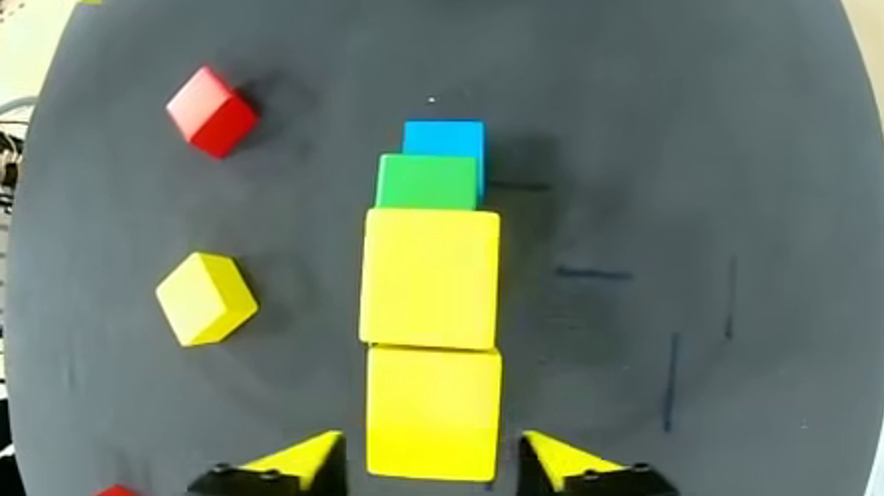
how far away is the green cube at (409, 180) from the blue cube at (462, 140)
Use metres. 0.040 metres.
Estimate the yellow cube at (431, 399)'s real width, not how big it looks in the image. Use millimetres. 30 millimetres.
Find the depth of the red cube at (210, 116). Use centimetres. 15.9 centimetres.
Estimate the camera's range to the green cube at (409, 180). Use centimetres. 12.3 centimetres.
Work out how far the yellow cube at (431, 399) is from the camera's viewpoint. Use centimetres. 9.1 centimetres.
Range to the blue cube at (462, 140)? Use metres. 0.150 metres.
